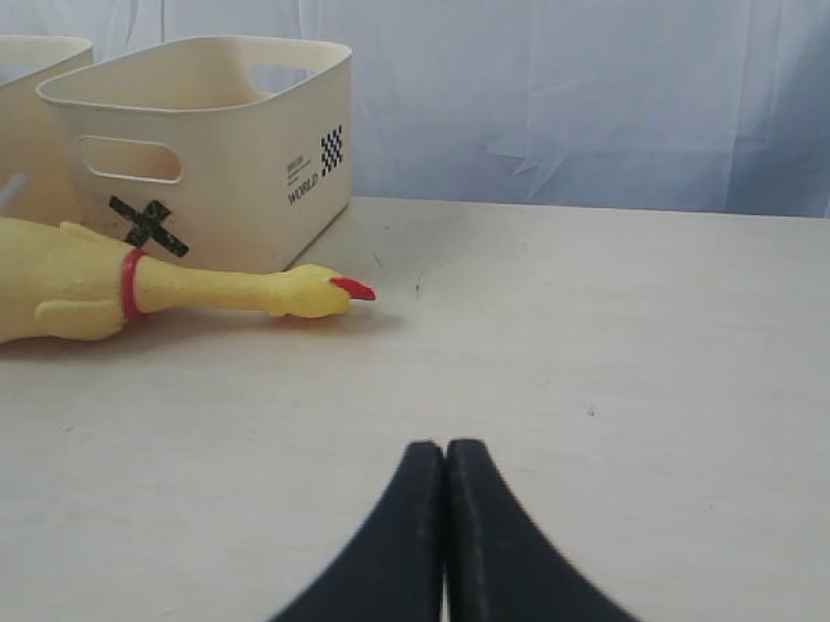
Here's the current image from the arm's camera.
<question>I need to know whether the chicken at pixel <73, 283> is less than 20 cm from the hand's fingertips.</question>
<answer>No.</answer>
